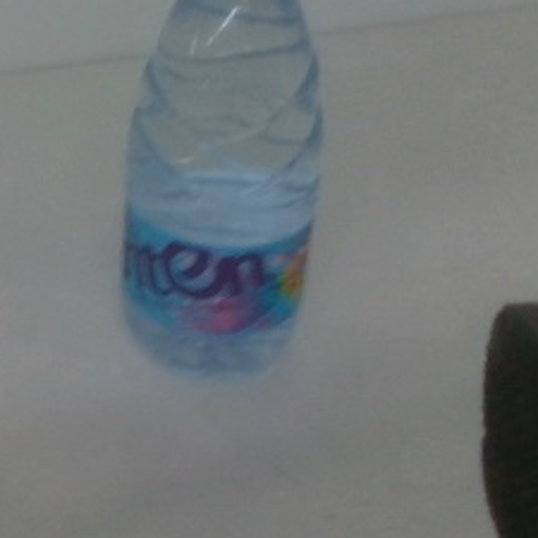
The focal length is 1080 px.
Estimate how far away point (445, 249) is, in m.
0.45
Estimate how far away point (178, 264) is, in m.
0.35
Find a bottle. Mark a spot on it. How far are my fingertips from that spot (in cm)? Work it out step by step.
Where the fingertips would meet: pixel (163, 382), depth: about 11.9 cm
Bottle: pixel (225, 130), depth: about 32.8 cm
Forward = object depth - fingertip depth = 32.8 - 11.9 = 20.9 cm
Right of the fingertips: about 2.6 cm
Down from the fingertips: about -2.6 cm
Straight-line distance = sqrt(forward^2 + right^2 + down^2) = sqrt(20.9^2 + 2.6^2 + (-2.6)^2) = 21.2 cm
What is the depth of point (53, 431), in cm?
35.5
